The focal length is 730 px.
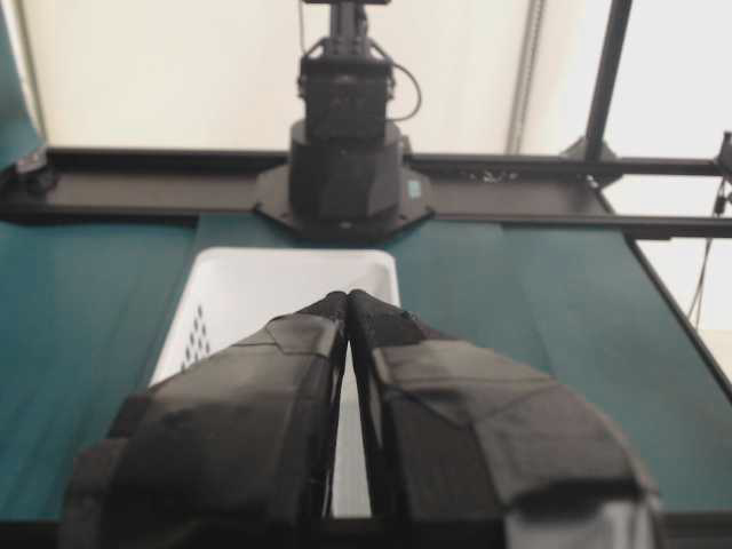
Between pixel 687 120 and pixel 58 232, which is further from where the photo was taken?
pixel 687 120

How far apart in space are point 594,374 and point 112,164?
23.48 inches

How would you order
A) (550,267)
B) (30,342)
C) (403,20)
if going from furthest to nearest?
(403,20), (550,267), (30,342)

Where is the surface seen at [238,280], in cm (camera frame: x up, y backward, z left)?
(-0.2, -50.7, 7.7)

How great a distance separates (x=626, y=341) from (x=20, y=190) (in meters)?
0.645

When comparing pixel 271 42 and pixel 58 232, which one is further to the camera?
pixel 271 42

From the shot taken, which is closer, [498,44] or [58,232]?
[58,232]

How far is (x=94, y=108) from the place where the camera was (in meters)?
1.312

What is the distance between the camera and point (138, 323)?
1.995 ft

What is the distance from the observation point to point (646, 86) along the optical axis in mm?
1242

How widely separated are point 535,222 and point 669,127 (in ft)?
2.156

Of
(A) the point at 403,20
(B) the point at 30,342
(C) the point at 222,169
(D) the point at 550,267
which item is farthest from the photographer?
(A) the point at 403,20

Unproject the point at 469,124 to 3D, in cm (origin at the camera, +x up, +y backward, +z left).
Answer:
(27.3, -129.7, -21.3)

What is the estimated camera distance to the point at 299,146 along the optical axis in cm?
71.2

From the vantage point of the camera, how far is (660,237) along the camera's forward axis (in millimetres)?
780

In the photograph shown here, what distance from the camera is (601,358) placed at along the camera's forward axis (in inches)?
23.40

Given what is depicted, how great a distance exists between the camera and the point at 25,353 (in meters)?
0.575

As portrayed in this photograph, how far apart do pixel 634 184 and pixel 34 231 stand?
93.0cm

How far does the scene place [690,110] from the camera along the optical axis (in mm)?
1248

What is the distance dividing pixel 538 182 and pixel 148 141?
774 mm

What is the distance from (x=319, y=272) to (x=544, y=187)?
17.07 inches

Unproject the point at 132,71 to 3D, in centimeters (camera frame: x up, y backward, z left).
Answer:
(35.9, -126.8, 37.8)

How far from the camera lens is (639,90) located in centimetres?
124.8
